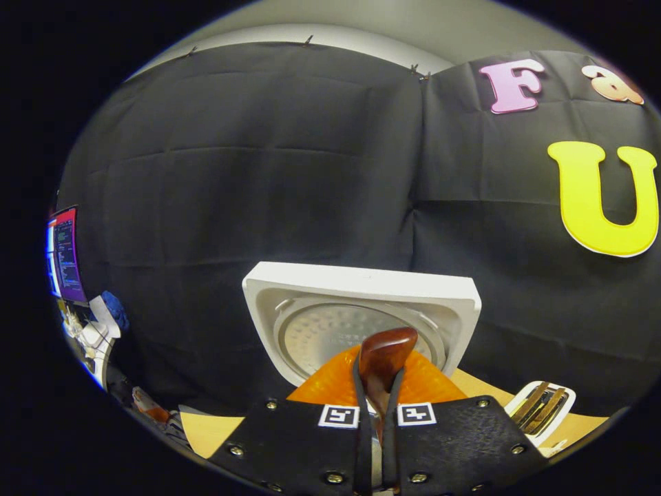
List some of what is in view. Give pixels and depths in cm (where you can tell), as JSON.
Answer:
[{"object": "spoon", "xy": [382, 362], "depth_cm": 9.0}, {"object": "lid", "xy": [360, 306]}, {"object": "chopstick holder", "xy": [542, 410]}]

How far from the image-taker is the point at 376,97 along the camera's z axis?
0.598 meters

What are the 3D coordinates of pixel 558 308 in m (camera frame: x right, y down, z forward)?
(0.501, 0.161, 0.278)

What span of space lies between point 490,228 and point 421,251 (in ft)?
0.867

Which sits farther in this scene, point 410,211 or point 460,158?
point 410,211

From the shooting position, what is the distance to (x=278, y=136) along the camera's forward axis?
669 millimetres

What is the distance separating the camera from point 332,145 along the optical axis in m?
0.697

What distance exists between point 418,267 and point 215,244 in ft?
2.324

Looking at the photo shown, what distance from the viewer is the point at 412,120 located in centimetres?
64.3

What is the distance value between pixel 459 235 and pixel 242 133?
811 mm

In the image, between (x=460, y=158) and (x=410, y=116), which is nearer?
(x=460, y=158)

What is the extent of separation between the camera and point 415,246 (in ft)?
2.368

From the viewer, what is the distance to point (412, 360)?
0.106 metres

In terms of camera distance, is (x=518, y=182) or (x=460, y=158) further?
(x=460, y=158)

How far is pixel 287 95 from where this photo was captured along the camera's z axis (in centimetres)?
62.8

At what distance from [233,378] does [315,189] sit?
3.249ft

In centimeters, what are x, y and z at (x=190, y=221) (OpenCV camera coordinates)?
(-49.5, -10.3, 65.2)

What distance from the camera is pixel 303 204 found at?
73.9 cm
